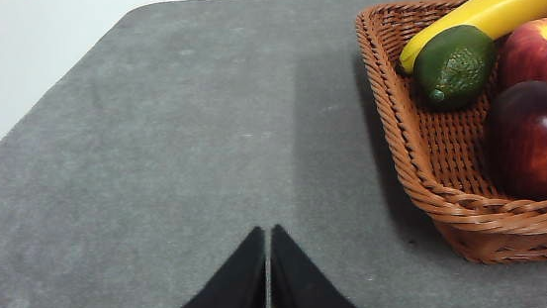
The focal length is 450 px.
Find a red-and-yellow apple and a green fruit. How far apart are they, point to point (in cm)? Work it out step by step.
Red-and-yellow apple: pixel (539, 51), depth ≈ 30.1 cm
Green fruit: pixel (455, 61), depth ≈ 33.1 cm
Gap across the image ≈ 4.3 cm
Depth gap = 33.1 - 30.1 = 3.0 cm
Total distance = √(gap across the image² + depth gap²) = √(4.3² + 3.0²) = 5.2 cm
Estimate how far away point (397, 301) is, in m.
0.234
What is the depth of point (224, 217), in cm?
29.8
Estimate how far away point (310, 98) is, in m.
0.420
